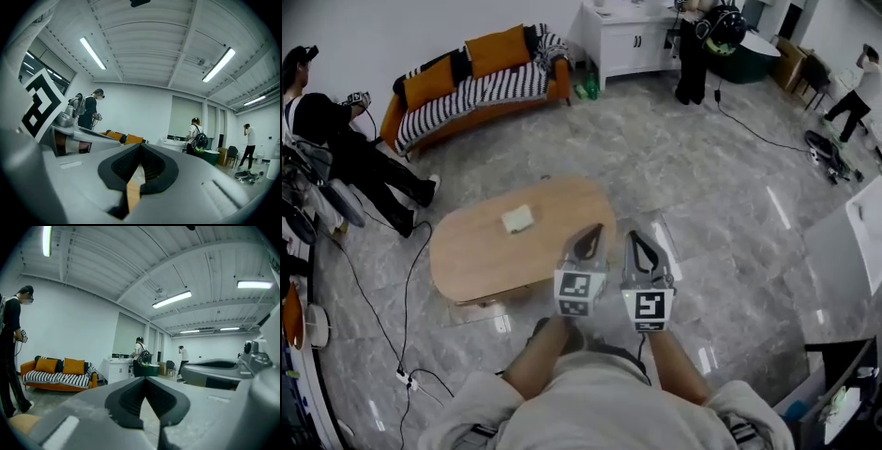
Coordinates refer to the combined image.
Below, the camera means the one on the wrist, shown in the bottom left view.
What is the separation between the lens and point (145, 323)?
10.921ft

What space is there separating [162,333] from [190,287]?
3027 mm

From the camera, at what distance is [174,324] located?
11.787 ft

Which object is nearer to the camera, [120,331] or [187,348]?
[120,331]

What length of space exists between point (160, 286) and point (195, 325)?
9.582ft

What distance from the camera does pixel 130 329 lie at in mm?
2828

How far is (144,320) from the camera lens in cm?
327.9

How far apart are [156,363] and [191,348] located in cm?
252.7

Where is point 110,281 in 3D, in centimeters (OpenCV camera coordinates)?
(-80.6, -154.7, 154.0)

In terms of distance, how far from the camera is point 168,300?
164.8 centimetres

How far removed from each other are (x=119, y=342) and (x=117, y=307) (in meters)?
1.236

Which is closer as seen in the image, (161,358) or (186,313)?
(186,313)

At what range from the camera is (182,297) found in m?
1.453

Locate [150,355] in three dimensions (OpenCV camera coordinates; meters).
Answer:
(0.268, 0.436, 1.749)

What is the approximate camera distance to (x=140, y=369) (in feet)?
5.924

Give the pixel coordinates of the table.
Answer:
[13, 422]

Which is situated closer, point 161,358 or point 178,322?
point 178,322

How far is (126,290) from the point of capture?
1752 millimetres
